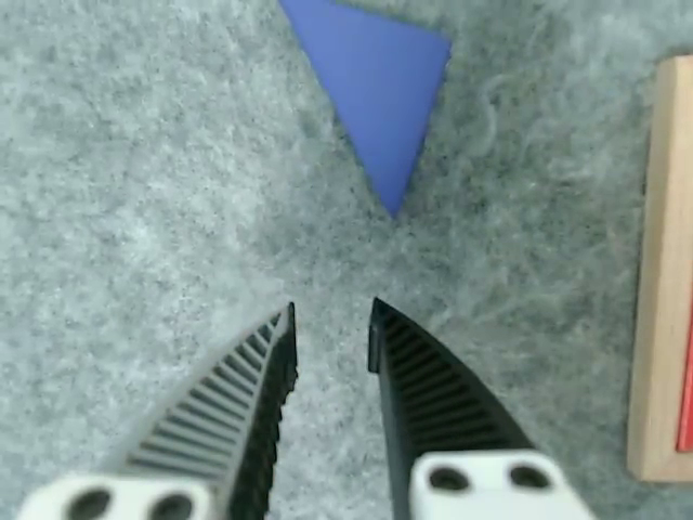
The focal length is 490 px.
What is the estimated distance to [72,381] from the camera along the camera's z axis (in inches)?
5.69

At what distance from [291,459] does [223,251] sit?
66 millimetres

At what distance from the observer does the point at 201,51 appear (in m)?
0.128

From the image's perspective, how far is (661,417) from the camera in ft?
0.449

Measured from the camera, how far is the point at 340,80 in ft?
0.400

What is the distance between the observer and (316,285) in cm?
13.9

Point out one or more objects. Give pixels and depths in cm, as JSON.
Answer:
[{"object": "tray", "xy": [665, 272], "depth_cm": 12.9}, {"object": "dark blue triangle", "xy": [375, 81], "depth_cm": 12.1}]

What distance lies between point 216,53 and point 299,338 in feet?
0.263

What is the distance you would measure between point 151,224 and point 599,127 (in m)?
0.124

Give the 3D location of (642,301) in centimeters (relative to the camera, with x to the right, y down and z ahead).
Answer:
(8.2, 1.1, 13.6)

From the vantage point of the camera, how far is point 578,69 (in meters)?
0.128

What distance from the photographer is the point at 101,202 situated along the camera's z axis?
13.4cm

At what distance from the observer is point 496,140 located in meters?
0.131

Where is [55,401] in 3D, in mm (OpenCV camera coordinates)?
(-86, 41, 146)
